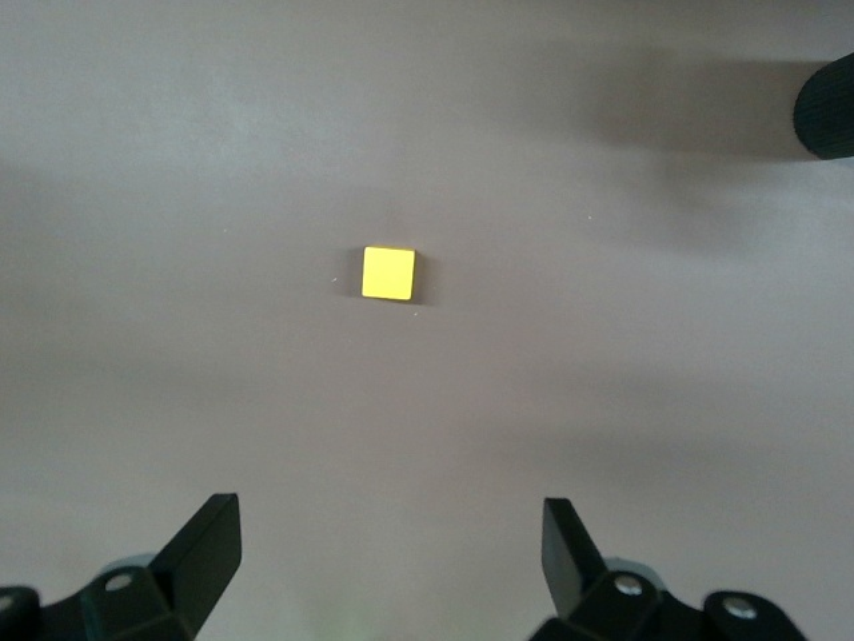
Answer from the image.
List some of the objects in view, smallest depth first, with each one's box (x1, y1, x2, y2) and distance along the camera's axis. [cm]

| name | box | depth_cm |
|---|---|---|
| black cylinder | [794, 53, 854, 159] | 48.3 |
| yellow cube | [362, 246, 415, 300] | 52.0 |

